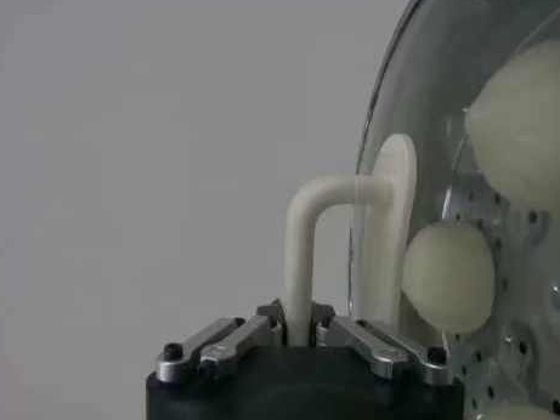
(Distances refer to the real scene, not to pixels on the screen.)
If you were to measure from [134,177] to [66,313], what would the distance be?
0.21m

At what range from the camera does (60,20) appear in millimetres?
468

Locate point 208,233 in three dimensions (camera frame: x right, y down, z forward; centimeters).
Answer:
(-9.5, 3.1, 52.7)

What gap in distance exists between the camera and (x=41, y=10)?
46.5 centimetres

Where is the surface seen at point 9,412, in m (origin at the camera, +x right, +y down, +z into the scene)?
(-0.390, 0.290, 0.567)

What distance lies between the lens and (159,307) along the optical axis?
0.55 meters

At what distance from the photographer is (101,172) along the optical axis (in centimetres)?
50.7

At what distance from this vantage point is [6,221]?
0.52 meters

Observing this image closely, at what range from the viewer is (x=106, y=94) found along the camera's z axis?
0.49 meters

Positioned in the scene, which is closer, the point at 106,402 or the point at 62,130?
the point at 62,130

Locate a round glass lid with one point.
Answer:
(374, 143)

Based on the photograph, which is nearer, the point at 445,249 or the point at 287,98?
the point at 445,249

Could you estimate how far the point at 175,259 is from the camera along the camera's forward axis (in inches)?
20.97

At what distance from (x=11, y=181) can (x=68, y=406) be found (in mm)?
327

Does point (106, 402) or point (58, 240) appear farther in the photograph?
point (106, 402)

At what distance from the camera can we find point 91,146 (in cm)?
50.0

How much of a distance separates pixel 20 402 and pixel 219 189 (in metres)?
0.42

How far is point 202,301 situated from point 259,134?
0.783 feet
